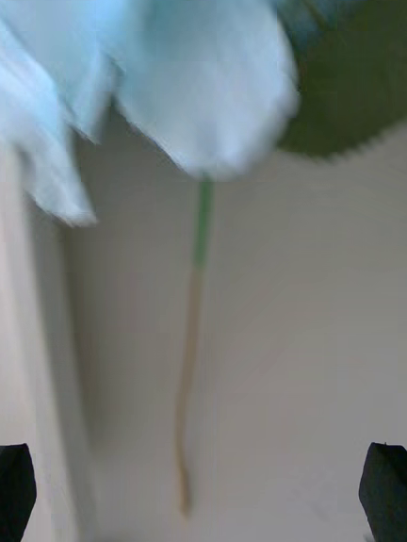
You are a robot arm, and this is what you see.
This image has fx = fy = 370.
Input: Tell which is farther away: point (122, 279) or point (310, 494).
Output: point (310, 494)
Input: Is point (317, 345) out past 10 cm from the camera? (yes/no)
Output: yes
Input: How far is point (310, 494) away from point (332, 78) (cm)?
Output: 23.7 cm
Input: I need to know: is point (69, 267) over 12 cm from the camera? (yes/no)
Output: yes
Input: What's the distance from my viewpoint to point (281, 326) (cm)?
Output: 20.1 cm
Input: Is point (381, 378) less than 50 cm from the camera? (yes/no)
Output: yes
